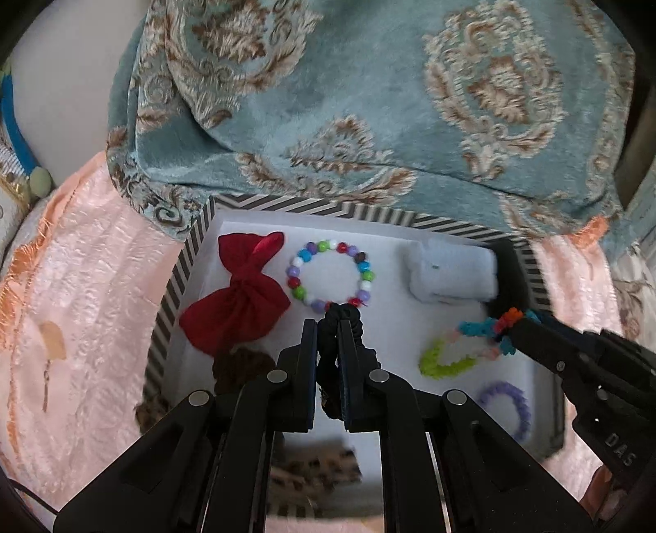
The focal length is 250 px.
> Is the spot at pixel (459, 335) nearer the camera than the striped-rim tray at (176, 287), or is it the reverse?
striped-rim tray at (176, 287)
> Out of the teal patterned blanket at (369, 103) and the pale blue roll at (451, 275), which is closer in?
pale blue roll
> Distance from camera to the spot at pixel (268, 219) minus distance to the red bow at (242, 295): what is it? Answer in metres. Digits only.
0.053
